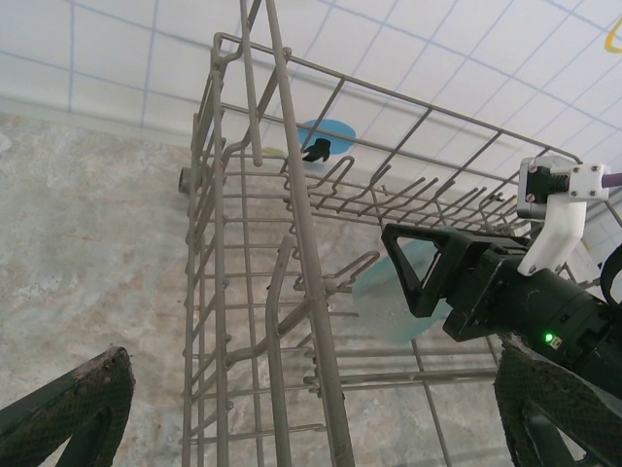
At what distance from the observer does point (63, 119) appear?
0.404 metres

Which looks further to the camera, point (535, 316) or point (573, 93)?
point (573, 93)

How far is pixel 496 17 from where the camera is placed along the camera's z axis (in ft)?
1.386

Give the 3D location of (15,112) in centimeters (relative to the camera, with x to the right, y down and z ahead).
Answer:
(-29.6, -12.3, 37.8)

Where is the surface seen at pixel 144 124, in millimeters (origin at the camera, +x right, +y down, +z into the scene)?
(-201, -135, 459)

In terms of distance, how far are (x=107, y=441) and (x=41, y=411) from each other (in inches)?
1.00

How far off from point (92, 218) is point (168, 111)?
0.557 ft

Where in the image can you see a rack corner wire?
[296,195]

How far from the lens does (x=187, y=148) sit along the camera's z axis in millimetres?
447

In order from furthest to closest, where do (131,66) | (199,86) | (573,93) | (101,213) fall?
(573,93) → (199,86) → (131,66) → (101,213)

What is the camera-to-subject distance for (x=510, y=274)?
24.3 centimetres

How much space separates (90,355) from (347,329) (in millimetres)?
235

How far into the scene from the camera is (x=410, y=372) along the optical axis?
1.321 ft

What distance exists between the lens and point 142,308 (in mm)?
323

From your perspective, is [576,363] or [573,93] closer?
[576,363]

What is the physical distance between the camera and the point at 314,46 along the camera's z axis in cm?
41.5

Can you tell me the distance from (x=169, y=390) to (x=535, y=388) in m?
0.284

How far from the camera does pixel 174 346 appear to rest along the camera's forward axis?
317 millimetres
